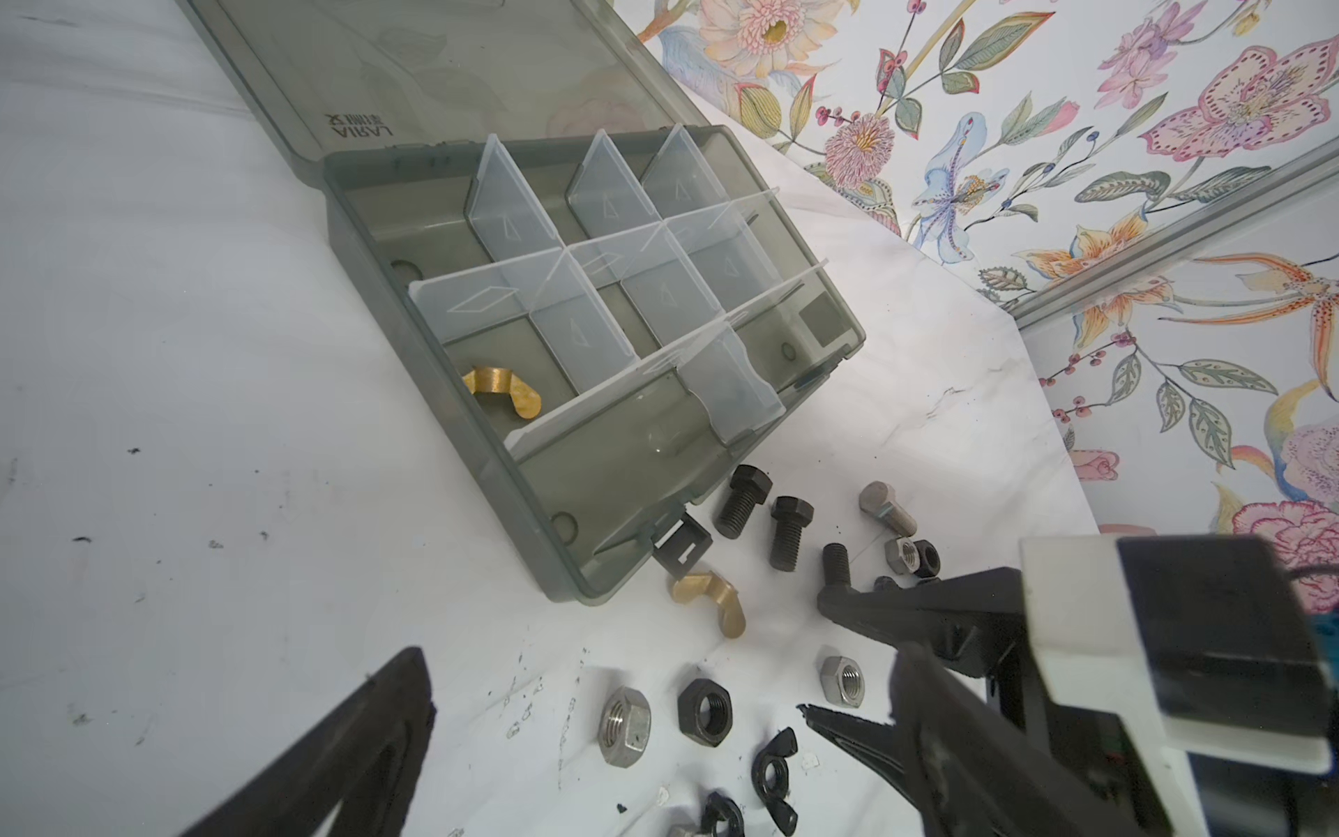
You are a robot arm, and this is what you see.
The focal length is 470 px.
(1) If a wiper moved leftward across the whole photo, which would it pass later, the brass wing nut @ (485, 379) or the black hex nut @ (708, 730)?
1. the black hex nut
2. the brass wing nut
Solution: 2.
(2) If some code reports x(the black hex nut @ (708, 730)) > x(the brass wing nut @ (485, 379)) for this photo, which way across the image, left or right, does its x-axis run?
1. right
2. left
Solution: 1.
